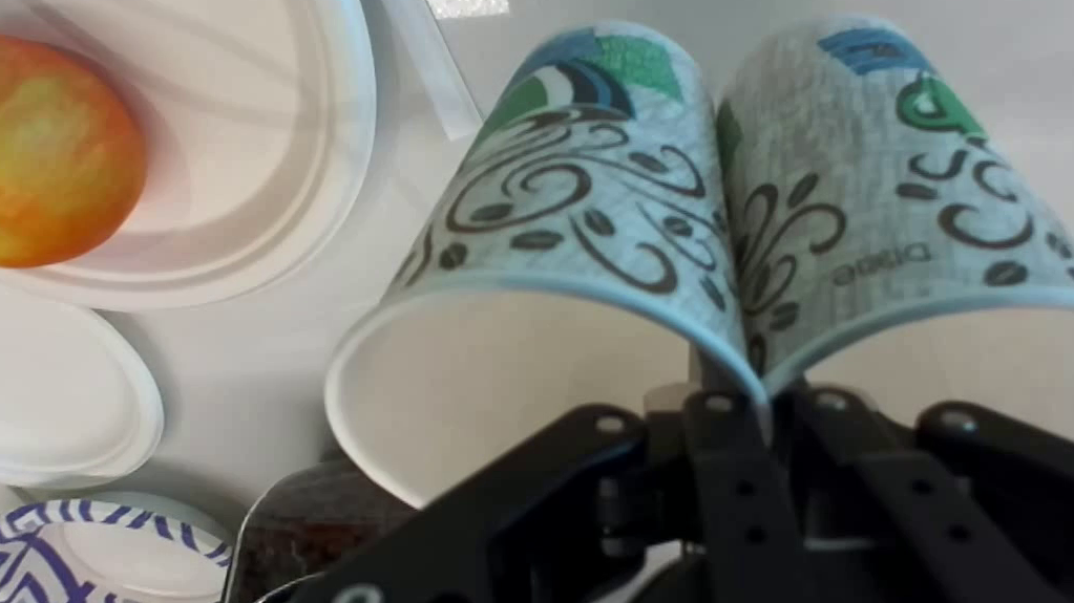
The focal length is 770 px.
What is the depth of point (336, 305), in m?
0.34
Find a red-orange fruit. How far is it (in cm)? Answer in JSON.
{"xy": [27, 153], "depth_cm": 24.0}
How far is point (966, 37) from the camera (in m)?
0.26
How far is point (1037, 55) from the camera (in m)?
0.27
